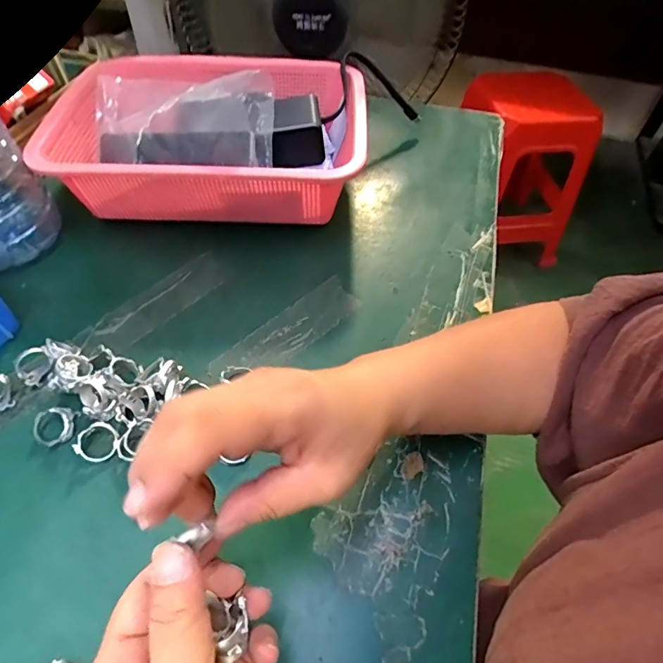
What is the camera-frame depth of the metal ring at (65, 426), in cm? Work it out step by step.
Edge pixels: (33, 427), (74, 427)
Real span across the view ≈ 2.9 cm
Span in the image = 74 - 33 = 41 px
Focal length ≈ 450 px
Distance = focal length × real span / span in the image = 450 × 2.9 / 41 = 31.8 cm
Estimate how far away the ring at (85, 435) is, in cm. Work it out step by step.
Edge pixels: (72, 444), (118, 444)
Real span across the view ≈ 3.2 cm
Span in the image = 118 - 72 = 46 px
Distance = focal length × real span / span in the image = 450 × 3.2 / 46 = 31.3 cm
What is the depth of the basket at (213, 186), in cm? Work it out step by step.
Edge pixels: (24, 147), (367, 155)
Real span across the view ≈ 35.1 cm
Span in the image = √((367 - 24)² + (155 - 147)²) = 343 px
Distance = focal length × real span / span in the image = 450 × 35.1 / 343 = 46.0 cm
